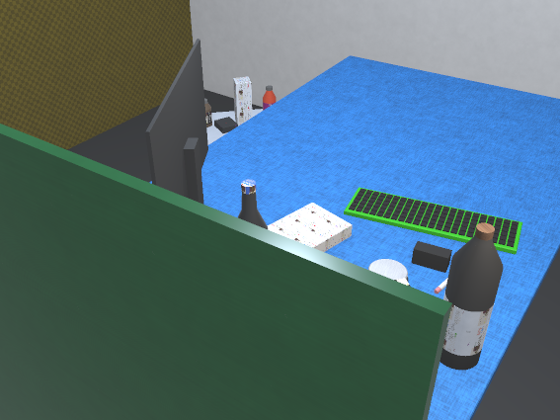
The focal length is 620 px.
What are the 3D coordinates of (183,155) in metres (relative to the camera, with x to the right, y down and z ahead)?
(-0.222, -0.125, 1.399)

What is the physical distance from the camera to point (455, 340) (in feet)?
3.890

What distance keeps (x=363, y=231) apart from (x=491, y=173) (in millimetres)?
495

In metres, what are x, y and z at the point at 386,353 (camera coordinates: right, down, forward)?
(0.108, 0.145, 0.628)

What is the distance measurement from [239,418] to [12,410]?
90.5 cm

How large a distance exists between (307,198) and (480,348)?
0.680 meters

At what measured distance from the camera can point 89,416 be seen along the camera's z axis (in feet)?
3.944

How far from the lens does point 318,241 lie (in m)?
1.509

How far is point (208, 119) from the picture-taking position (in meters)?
2.732

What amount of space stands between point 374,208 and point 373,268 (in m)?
0.382

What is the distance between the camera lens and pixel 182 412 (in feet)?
3.138

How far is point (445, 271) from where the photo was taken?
1463 mm

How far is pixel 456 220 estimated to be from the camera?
1.616 m

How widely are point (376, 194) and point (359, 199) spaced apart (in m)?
0.056

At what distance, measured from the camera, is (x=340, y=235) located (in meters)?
1.550

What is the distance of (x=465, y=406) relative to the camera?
1152 millimetres

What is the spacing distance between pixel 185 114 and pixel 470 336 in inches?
30.23

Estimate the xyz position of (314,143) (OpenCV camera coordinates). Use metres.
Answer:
(0.111, -0.214, 2.000)
